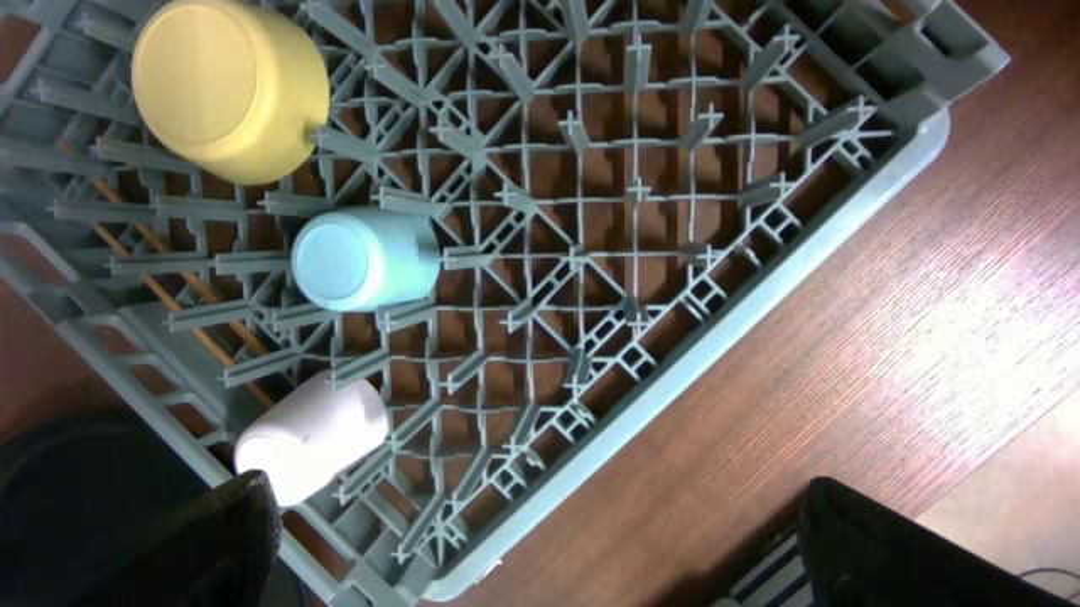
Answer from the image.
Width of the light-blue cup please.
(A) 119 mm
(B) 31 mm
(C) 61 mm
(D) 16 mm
(C)
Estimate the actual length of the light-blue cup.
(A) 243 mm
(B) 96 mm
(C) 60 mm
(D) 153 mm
(B)
